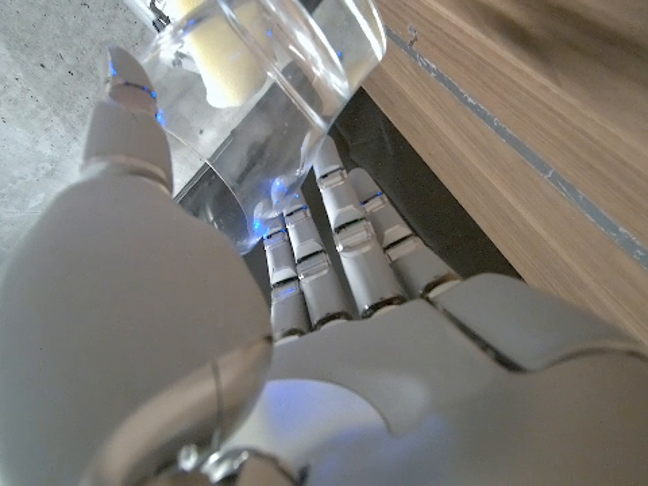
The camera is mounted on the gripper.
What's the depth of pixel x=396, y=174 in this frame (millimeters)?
Pixel x=396, y=174 sits about 608mm away.
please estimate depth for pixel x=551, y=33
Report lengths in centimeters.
Looks like 18.1cm.
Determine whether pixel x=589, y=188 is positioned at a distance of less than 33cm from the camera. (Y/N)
Y.
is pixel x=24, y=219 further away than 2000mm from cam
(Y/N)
N.
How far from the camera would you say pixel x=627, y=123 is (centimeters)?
Pixel x=627, y=123 sits about 17.5cm away.
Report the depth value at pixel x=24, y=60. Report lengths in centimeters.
Close to 64.1cm.
